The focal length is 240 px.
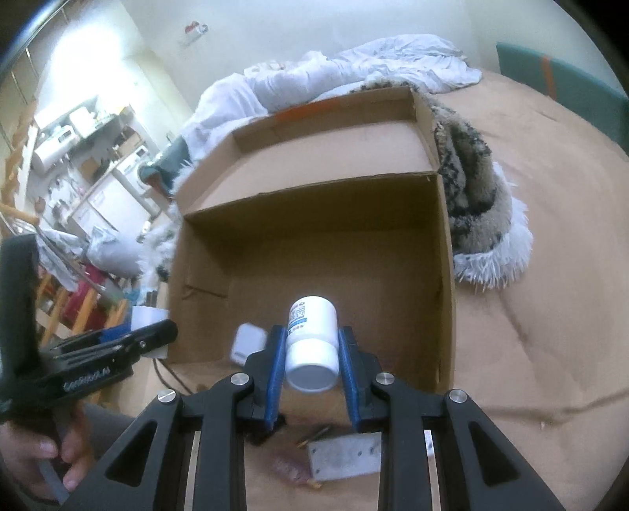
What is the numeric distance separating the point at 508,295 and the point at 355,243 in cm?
19.8

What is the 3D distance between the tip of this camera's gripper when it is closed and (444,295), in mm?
101

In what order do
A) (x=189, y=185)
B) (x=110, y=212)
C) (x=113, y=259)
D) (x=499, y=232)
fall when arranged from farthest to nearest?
(x=110, y=212) → (x=113, y=259) → (x=189, y=185) → (x=499, y=232)

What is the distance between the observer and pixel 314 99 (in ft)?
2.388

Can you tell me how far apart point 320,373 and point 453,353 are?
0.091 metres

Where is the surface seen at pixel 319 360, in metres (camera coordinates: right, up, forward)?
(0.003, -0.037, 0.097)

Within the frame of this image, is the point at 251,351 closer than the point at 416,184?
No

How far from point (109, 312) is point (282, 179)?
5.793ft

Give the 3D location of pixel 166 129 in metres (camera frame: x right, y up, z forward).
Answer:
(-2.027, 1.972, 2.469)

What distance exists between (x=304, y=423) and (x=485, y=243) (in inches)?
11.15

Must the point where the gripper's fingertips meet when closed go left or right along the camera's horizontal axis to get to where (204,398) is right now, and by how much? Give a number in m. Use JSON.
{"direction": "left", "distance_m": 0.038}

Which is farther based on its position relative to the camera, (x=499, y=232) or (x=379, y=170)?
(x=499, y=232)

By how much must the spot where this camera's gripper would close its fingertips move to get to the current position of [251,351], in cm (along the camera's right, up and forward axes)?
(-7.6, -6.1, 15.2)

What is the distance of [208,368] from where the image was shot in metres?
0.263

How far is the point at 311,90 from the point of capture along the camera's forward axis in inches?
27.61

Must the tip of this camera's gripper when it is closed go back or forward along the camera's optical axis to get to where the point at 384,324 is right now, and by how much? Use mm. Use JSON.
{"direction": "forward", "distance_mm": 116}

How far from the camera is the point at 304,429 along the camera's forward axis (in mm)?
219

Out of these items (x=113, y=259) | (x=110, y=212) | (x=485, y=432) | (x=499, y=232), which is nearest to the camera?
(x=485, y=432)

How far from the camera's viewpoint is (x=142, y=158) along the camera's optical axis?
7.394 feet

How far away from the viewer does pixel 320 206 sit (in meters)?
0.231

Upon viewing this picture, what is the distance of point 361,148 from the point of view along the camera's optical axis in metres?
0.225

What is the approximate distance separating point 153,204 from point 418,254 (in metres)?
3.137

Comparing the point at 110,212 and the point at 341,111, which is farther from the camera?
the point at 110,212

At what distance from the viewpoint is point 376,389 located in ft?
0.240

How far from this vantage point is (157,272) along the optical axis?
1.247 feet

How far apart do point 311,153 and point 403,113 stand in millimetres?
146

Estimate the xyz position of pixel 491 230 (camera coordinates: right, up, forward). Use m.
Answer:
(0.206, 0.048, 0.220)
